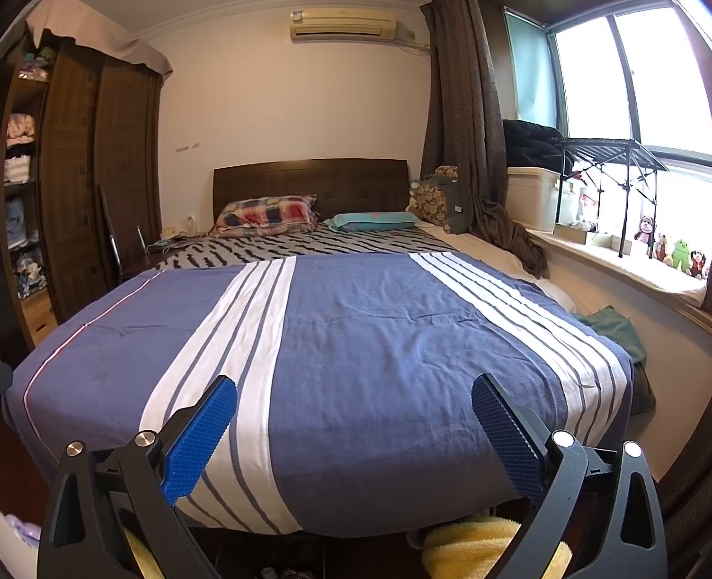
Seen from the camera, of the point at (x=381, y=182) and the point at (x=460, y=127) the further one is the point at (x=381, y=182).
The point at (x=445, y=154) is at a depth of 1.94 metres.
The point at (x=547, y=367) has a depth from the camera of 0.40 metres.
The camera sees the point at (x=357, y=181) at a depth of 2.03 metres.
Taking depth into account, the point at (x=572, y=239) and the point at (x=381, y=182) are 1.41 metres apart.
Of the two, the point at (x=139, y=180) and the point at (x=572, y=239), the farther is the point at (x=139, y=180).
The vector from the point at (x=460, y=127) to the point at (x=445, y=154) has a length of 0.47 metres.
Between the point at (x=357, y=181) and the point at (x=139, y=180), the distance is 1.68 metres.
